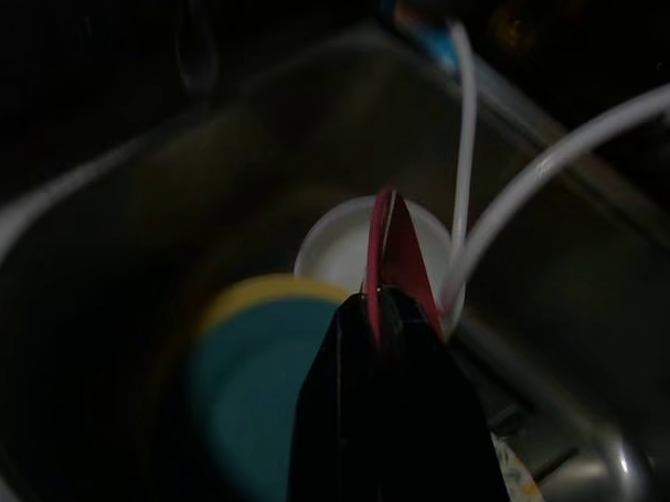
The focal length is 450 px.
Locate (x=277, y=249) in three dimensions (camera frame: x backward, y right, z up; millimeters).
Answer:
(-427, -55, 2)

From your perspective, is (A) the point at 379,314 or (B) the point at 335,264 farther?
(B) the point at 335,264

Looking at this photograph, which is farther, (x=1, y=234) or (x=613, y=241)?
(x=613, y=241)

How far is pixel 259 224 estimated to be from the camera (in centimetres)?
40.9

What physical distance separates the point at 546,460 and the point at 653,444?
95mm

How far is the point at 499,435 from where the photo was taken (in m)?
0.456

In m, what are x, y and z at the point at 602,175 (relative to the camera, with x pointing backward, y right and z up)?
(-0.333, 0.201, 0.057)

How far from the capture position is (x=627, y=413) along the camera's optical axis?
0.419 metres

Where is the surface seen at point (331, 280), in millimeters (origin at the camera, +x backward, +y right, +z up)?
(-408, -3, -27)

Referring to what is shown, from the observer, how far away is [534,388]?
1.504 feet

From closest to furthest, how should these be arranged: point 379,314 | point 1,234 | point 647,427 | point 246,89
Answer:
1. point 379,314
2. point 1,234
3. point 246,89
4. point 647,427

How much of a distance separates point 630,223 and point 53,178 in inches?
14.83

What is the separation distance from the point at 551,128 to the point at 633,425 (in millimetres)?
294

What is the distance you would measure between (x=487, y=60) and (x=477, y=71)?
3.3 cm

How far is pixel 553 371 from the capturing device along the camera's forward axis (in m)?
0.447

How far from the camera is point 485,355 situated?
0.465 m

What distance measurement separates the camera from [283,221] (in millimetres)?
425

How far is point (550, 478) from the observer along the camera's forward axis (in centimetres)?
45.0

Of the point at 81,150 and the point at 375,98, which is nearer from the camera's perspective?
the point at 81,150

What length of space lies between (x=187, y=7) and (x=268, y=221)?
202 mm

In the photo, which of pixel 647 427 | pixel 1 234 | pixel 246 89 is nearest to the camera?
pixel 1 234

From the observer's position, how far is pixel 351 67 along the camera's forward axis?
0.353 meters

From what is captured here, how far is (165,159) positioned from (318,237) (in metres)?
0.178
